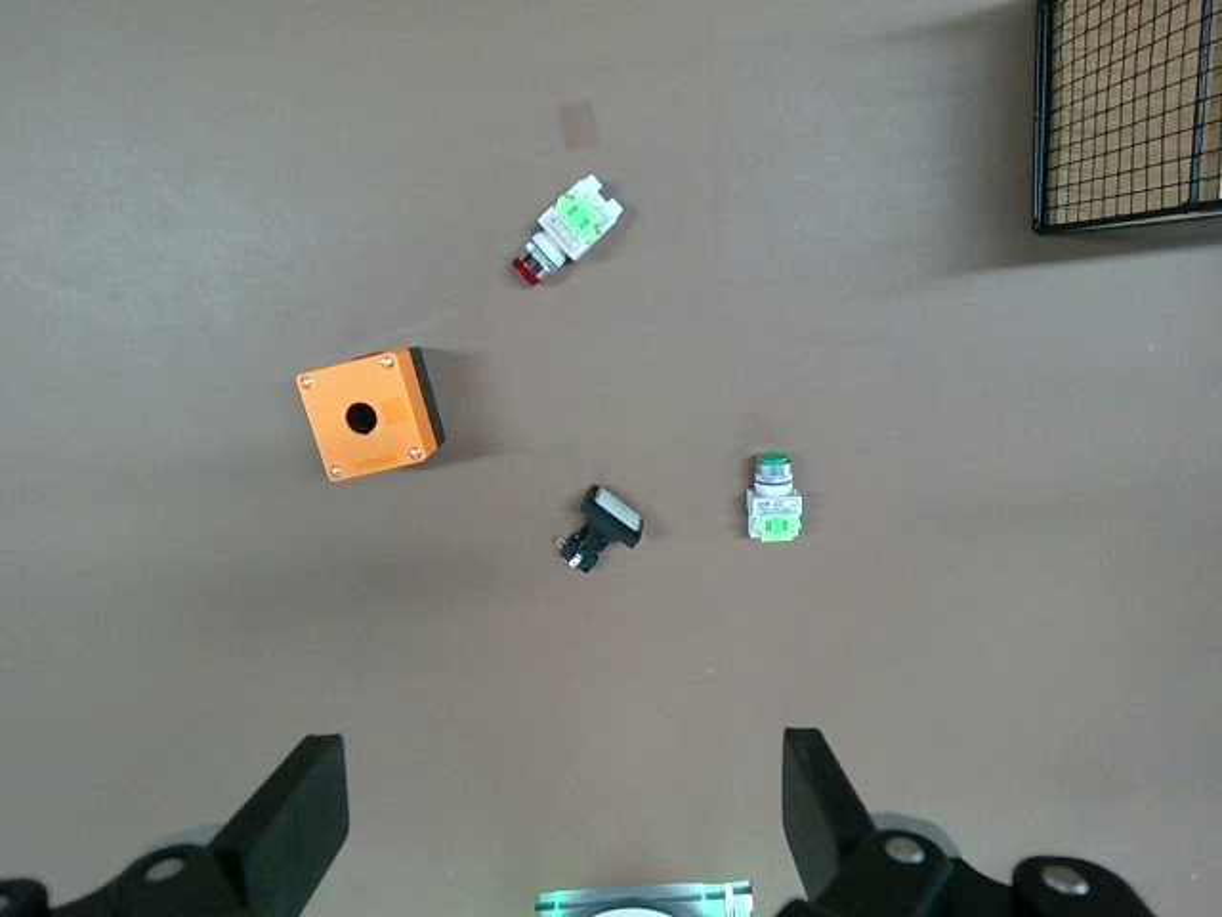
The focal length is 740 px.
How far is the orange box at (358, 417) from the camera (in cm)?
50.7
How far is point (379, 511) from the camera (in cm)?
58.7
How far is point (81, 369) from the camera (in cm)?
56.1
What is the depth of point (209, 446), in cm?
57.5
